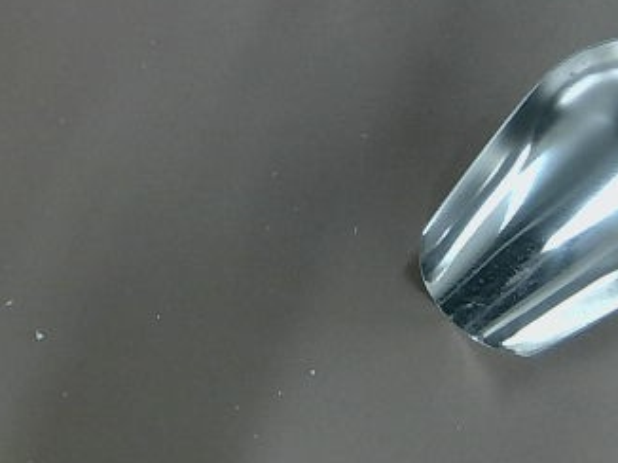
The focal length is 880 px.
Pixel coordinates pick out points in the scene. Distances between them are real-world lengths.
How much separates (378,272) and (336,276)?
1.8 centimetres

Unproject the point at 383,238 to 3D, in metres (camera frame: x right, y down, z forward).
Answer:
(0.033, 0.003, 0.387)

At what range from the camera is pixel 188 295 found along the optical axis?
0.383 m

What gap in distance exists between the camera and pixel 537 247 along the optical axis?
0.364m

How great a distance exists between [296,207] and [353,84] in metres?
0.062

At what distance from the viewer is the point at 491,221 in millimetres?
366

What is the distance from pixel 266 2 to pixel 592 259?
18.2 cm

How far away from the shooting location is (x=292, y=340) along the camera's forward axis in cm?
38.2

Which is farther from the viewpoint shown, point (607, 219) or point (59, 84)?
point (59, 84)

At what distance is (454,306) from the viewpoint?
375mm

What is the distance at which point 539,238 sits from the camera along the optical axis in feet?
1.195

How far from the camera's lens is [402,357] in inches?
15.02

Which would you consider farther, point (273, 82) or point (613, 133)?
point (273, 82)

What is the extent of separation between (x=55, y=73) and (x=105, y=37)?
28mm

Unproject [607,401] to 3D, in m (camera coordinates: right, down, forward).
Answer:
(0.127, 0.072, 0.381)

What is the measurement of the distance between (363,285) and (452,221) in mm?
49

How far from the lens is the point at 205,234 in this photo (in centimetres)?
38.6

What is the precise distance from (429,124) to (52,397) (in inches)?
7.96

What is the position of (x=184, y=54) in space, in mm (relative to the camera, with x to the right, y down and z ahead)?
(-57, -81, 394)

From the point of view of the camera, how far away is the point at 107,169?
1.275 ft
